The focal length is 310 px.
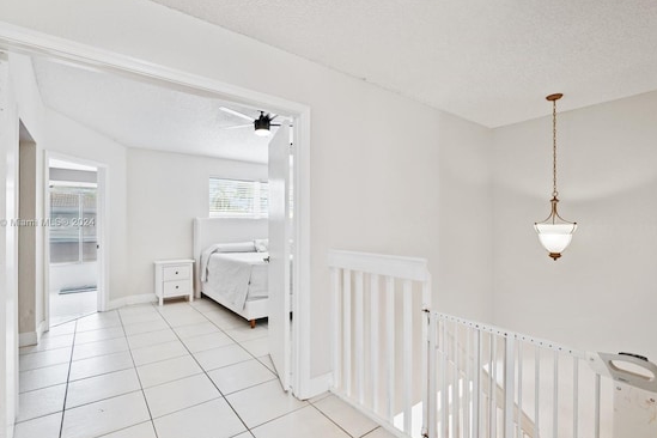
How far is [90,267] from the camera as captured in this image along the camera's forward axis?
639 centimetres

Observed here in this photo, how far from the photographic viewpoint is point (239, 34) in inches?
77.8

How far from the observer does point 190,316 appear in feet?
13.3

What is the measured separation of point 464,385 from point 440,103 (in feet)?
8.54

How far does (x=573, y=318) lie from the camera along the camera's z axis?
336cm

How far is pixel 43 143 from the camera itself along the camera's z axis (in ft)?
10.5

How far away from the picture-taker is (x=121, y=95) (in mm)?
2915

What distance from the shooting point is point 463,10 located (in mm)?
1804

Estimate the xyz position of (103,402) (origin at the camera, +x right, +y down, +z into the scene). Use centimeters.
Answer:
(-151, 123, 206)

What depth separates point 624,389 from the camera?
1.02 metres

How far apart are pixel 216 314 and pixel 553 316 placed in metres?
4.09

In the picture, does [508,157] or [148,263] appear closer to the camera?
[508,157]

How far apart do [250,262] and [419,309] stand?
2.04 m

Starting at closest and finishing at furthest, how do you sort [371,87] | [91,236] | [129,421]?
[129,421] → [371,87] → [91,236]

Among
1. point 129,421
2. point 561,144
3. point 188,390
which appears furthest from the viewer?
point 561,144

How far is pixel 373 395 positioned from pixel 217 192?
446cm

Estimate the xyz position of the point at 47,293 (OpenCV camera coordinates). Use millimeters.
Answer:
(-3096, 825, 3391)

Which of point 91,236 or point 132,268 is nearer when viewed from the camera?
point 132,268

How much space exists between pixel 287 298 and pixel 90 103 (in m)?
2.85

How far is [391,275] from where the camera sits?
74.0 inches

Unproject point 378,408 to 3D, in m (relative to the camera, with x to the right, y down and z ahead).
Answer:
(0.34, 1.30, 2.12)

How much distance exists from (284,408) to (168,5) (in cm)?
251

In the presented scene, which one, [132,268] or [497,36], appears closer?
[497,36]
